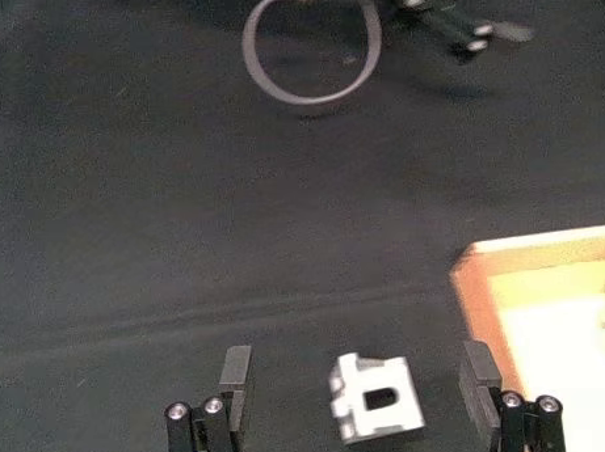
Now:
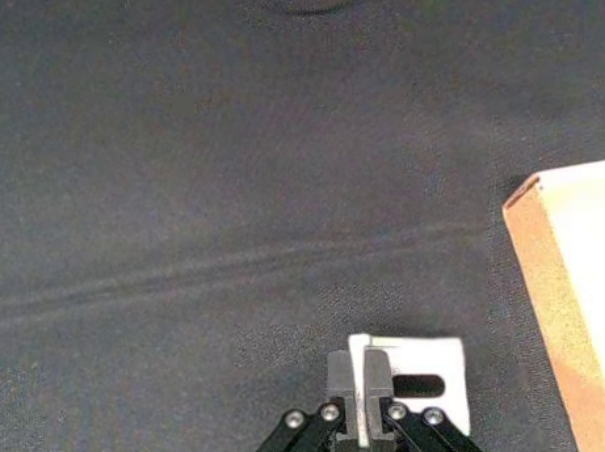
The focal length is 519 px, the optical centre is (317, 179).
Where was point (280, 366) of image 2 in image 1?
[280, 390]
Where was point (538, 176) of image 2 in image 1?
[478, 245]
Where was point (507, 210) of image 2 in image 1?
[454, 272]
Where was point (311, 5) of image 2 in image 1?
[310, 113]
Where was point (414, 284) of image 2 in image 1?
[385, 329]
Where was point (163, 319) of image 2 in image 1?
[188, 350]
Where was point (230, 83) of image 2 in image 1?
[245, 169]
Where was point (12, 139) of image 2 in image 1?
[71, 205]
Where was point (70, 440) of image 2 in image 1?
[110, 446]
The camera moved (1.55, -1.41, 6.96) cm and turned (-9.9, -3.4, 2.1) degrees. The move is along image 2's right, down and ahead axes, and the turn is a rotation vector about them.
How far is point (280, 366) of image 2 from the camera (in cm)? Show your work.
Match in image 1: (280, 390)
Lens distortion: small
With the camera's turn undone = (280, 390) rotated by (9.9, 3.4, -2.1) degrees = (318, 292)
Parallax in y = 292 - 366 = -74 px
Pixels from centre = 292 - 179 = 113 px
Depth = (focal length · move down - pixels from centre · move ahead) / parallax = (519 · (-1.41) - 113 · 6.96) / (-74) = (-731.79 - 786.48) / (-74) = -1518.27 / (-74) = 20.5 cm
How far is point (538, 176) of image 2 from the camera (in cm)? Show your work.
Match in image 1: (478, 245)
Lens distortion: small
With the camera's turn undone = (478, 245) rotated by (9.9, 3.4, -2.1) degrees = (512, 149)
Parallax in y = 149 - 176 = -27 px
Pixels from centre = 149 - 179 = -30 px
Depth = (focal length · move down - pixels from centre · move ahead) / parallax = (519 · (-1.41) - (-30) · 6.96) / (-27) = (-731.79 - (-208.8)) / (-27) = -522.99 / (-27) = 19.4 cm
